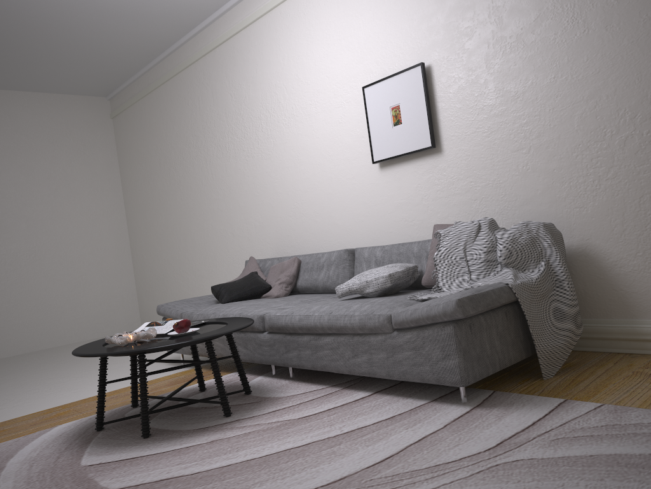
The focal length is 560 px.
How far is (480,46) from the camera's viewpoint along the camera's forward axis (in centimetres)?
350

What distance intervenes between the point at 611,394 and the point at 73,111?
7309 mm

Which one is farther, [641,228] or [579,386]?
[641,228]

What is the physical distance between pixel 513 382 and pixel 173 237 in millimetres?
5016

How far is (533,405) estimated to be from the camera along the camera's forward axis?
238 centimetres

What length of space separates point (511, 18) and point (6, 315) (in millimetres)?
6435

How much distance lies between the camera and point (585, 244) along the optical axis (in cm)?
315

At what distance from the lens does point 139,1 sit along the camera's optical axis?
5096mm

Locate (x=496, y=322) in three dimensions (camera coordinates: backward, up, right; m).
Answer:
(-2.66, -0.36, 0.70)

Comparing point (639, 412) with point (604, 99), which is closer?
point (639, 412)

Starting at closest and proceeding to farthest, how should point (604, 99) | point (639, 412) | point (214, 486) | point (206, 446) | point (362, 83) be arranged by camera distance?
1. point (214, 486)
2. point (639, 412)
3. point (206, 446)
4. point (604, 99)
5. point (362, 83)

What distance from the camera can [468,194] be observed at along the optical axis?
368 centimetres

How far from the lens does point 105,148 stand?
766 cm

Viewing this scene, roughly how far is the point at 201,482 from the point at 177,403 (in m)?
1.28

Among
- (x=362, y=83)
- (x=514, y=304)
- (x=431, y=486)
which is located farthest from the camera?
(x=362, y=83)

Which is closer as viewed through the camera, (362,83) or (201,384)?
(201,384)

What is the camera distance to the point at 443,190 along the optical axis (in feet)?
12.5

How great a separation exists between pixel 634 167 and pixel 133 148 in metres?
6.22

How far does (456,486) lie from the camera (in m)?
1.74

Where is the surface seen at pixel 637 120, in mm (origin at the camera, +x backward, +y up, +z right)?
(-2891, 638, 1485)

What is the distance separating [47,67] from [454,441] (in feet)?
20.8

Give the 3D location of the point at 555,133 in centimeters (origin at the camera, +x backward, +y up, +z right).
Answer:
(-321, 64, 118)

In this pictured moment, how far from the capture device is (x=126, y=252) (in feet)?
25.4
